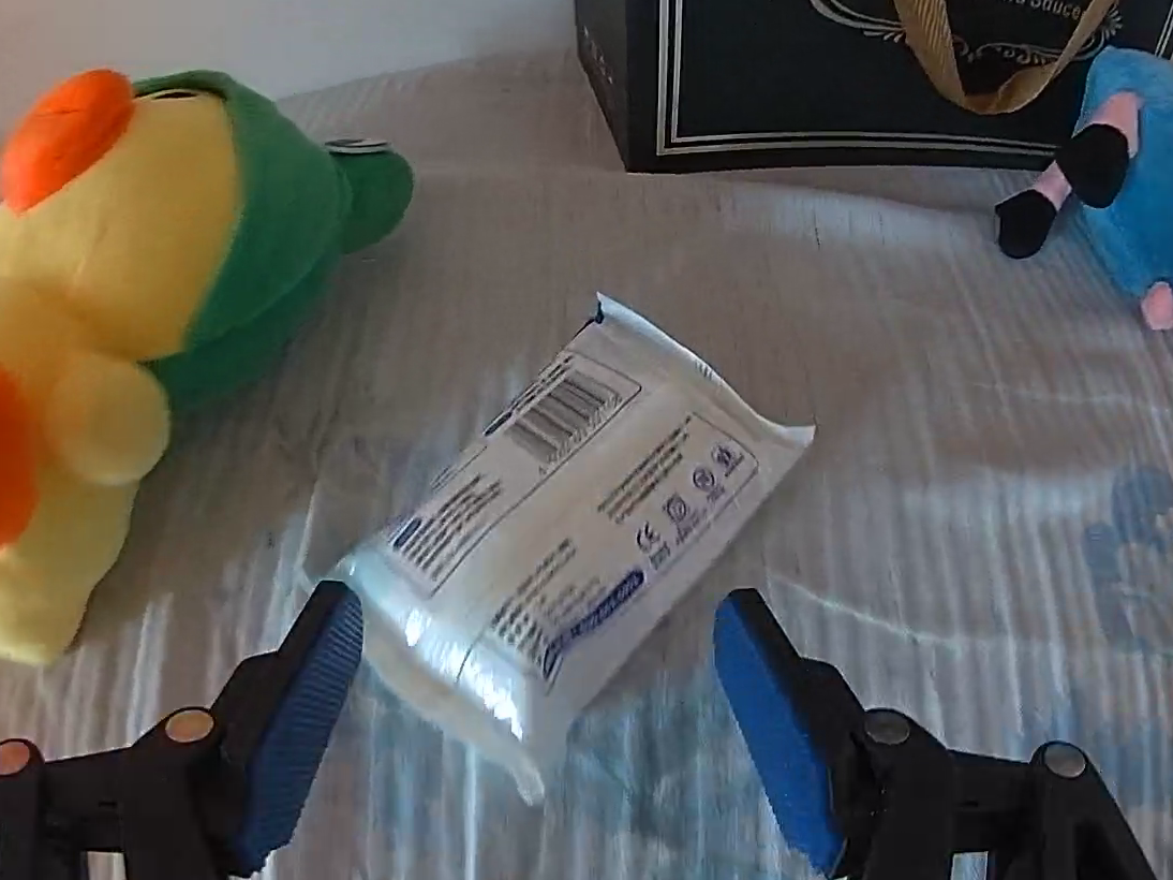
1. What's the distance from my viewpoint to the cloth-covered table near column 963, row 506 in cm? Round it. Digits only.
15
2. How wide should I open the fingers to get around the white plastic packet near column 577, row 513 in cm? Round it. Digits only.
6
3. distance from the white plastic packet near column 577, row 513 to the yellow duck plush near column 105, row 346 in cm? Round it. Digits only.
11
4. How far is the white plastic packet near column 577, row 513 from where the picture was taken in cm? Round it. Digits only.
14
